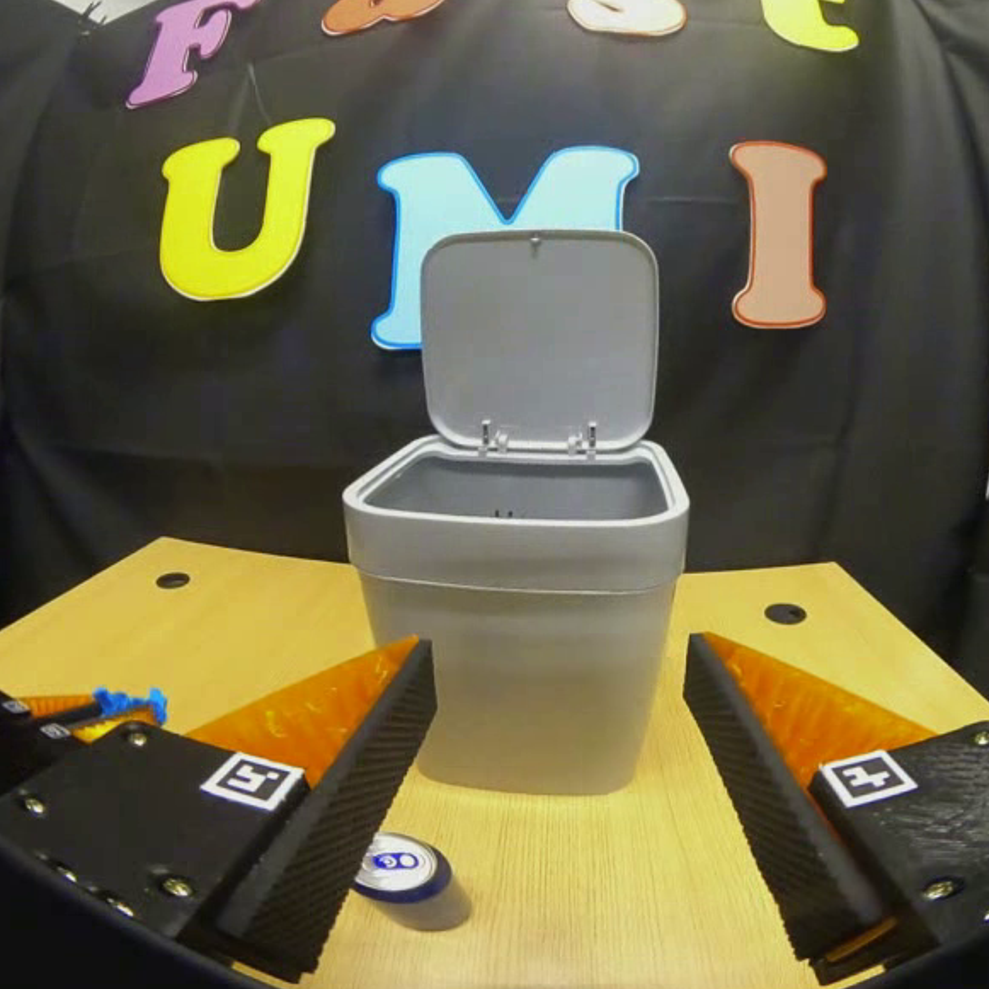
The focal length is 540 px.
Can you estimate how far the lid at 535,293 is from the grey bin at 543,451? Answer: About 149 mm
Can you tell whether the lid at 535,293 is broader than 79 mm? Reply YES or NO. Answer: YES
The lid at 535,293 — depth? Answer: About 413 mm
